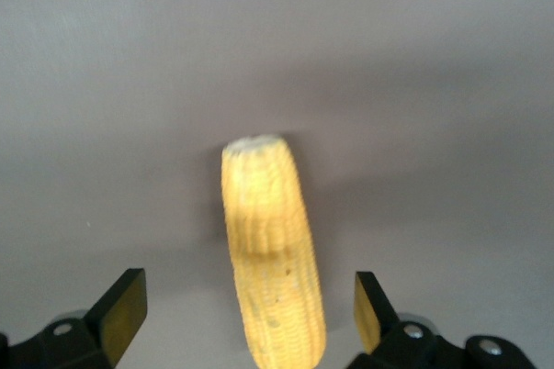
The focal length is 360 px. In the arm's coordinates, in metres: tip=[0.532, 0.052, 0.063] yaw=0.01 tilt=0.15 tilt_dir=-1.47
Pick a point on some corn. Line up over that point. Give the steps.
Corn: at (270, 259)
Where the gripper would land: (255, 247)
Offset right in the image ≈ 0.008 m
Offset up in the image ≈ -0.007 m
Image right, in the arm's axes = (cos(yaw), sin(yaw)) = (cos(0.01), sin(0.01)) = (1.000, 0.010)
Image up, in the arm's axes = (-sin(yaw), cos(yaw)) = (-0.010, 1.000)
Move = offset right × image right + offset up × image up = 0.008 × (1.000, 0.010) + (-0.007) × (-0.010, 1.000) = (0.008, -0.007) m
Target = tip + move = (0.532, 0.052) + (0.008, -0.007) = (0.540, 0.045) m
Distance to move = √(0.008² + (-0.007)²) = 0.011 m
Lined up before moving (within 0.02 m)? 0.011 < 0.02, so yes
